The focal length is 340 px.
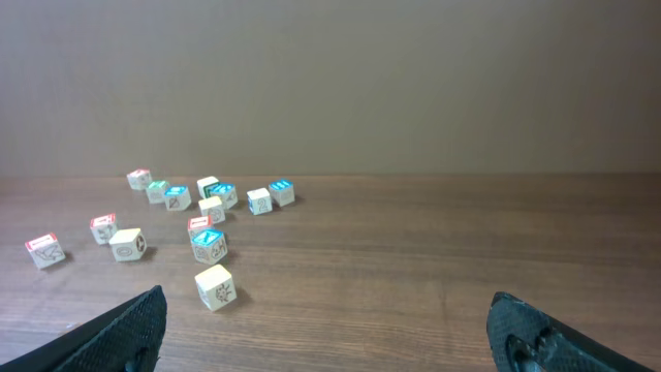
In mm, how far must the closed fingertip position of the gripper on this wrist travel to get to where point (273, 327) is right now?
254

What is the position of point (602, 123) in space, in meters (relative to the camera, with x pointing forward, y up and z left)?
(0.555, 0.103, -0.461)

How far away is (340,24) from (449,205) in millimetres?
334

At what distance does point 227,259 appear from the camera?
0.42m

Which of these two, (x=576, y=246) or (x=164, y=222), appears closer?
(x=576, y=246)

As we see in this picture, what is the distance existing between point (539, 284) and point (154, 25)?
67.7 cm

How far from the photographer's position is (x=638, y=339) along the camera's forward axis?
0.29m

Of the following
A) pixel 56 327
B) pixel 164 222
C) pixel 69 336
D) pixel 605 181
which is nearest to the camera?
pixel 69 336

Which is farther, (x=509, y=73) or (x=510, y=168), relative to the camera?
(x=510, y=168)

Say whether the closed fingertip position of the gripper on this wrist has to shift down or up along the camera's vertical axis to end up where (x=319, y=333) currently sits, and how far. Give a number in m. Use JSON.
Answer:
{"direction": "down", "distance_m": 0.103}

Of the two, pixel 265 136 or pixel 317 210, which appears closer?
pixel 317 210

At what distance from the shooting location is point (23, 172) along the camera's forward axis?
73.9 centimetres

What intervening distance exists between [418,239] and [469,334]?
152 mm

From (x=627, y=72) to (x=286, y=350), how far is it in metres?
0.64

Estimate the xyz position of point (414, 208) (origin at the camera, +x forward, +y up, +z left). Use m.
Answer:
(0.513, -0.036, -0.134)

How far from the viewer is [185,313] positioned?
0.34 m

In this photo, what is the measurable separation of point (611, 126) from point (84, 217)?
89.2cm

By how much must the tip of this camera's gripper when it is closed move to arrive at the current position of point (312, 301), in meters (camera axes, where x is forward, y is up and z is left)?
(0.254, -0.086, 0.015)

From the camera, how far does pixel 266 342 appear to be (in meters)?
0.30

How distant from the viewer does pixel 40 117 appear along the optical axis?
670 mm

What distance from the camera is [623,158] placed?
576 mm

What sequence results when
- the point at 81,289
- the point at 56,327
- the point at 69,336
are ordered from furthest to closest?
the point at 81,289 > the point at 56,327 > the point at 69,336

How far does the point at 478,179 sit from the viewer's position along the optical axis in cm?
59.5

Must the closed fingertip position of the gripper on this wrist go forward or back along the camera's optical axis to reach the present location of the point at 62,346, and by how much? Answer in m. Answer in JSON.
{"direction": "back", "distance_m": 0.033}

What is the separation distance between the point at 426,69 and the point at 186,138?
1.517ft

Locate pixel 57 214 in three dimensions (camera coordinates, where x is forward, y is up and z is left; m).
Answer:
(0.567, -0.050, 0.462)

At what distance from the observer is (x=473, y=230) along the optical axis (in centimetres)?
44.9
